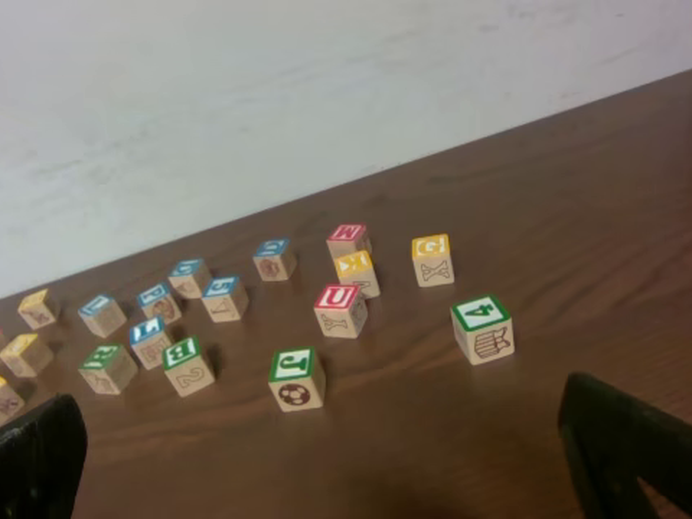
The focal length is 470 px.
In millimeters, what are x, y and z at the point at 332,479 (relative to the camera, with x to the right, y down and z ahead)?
(-8, 128, 273)

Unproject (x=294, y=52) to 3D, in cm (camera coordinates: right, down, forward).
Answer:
(-6.0, -24.0, 53.8)

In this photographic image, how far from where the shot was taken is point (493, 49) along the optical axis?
57.8 cm

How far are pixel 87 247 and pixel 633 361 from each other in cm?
61.1

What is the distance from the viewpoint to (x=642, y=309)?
1.056 feet

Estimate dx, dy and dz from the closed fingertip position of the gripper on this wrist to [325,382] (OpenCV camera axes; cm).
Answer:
(-0.8, 5.4, 24.1)

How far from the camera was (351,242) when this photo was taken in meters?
0.434

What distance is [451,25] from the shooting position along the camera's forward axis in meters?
0.555

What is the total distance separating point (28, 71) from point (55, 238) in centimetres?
20.9

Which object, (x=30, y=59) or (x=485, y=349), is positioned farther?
(x=30, y=59)

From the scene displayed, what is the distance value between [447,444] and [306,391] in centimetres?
9.5

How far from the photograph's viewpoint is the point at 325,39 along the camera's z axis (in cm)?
53.7

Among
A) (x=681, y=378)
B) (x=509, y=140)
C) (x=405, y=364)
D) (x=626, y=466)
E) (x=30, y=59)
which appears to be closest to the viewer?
(x=626, y=466)

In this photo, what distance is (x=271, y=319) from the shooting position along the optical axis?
16.35 inches

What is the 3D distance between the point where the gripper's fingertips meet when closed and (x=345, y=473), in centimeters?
20.1

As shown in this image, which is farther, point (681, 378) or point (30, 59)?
point (30, 59)

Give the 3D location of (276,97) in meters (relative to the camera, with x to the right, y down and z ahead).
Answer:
(-0.085, -0.195, 0.557)

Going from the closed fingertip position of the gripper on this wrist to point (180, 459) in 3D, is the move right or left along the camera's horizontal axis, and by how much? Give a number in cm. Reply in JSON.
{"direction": "left", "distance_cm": 10.5}

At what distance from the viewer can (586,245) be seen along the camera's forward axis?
39.0 cm

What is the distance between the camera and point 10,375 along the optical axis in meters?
0.447

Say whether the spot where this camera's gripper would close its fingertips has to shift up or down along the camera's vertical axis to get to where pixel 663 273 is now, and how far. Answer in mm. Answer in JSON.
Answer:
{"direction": "up", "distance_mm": 25}

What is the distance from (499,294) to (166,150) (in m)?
0.423

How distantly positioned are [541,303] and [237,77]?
0.410 metres

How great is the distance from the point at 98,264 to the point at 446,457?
0.539 m

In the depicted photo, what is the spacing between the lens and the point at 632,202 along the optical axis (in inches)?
16.64

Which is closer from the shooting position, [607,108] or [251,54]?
[251,54]

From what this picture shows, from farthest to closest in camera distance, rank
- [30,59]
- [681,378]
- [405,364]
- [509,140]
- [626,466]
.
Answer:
1. [509,140]
2. [30,59]
3. [405,364]
4. [681,378]
5. [626,466]
